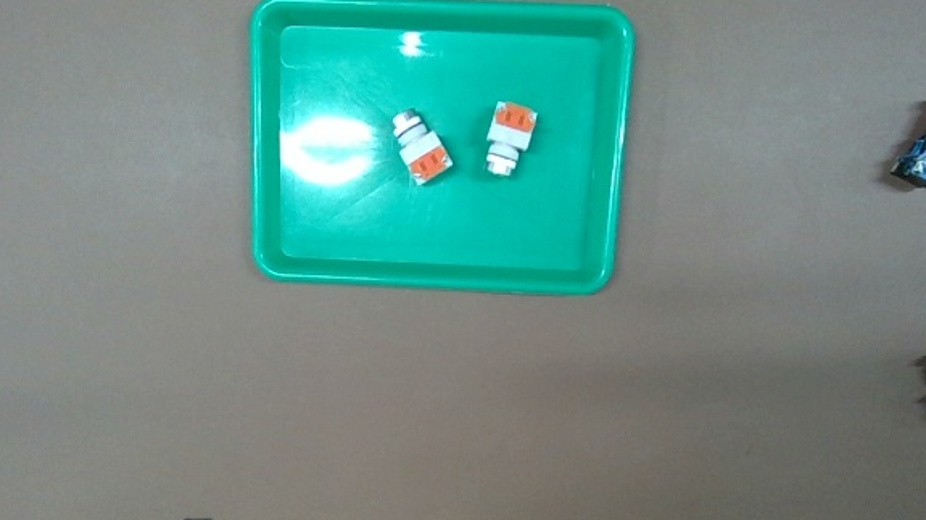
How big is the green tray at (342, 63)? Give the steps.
Physical size ~ 33.5 cm
Edge pixels: (254, 137), (622, 151)
Size in the image = sqrt((622 - 254)**2 + (151 - 137)**2) = 368 px
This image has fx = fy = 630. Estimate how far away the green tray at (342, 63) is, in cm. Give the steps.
Distance from the camera = focal length * physical size / size in the image = 630 * 33.5 / 368 = 57.4 cm
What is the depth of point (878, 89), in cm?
56.7
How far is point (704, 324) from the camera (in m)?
0.61
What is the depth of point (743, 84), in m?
0.57
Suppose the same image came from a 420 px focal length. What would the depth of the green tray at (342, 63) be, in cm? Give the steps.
Distance from the camera = focal length * physical size / size in the image = 420 * 33.5 / 368 = 38.2 cm
